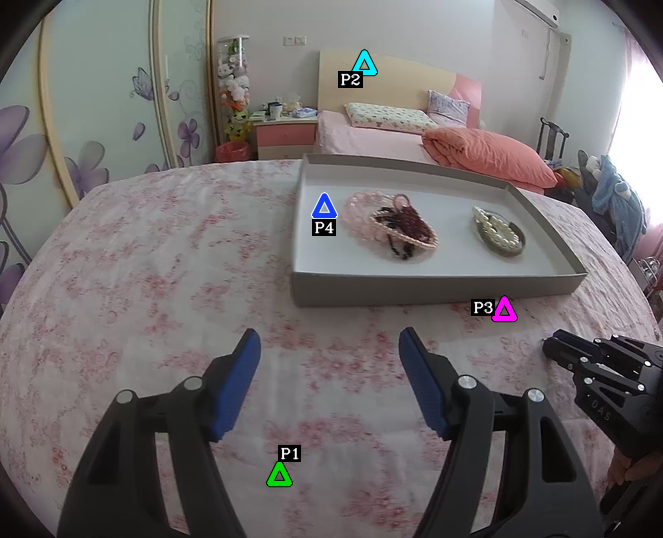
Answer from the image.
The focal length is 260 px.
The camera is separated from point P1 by 101 mm.
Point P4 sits 270 mm from the camera.
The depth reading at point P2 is 1485 mm.
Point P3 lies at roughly 186 mm from the camera.
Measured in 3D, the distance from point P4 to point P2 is 1993 mm.
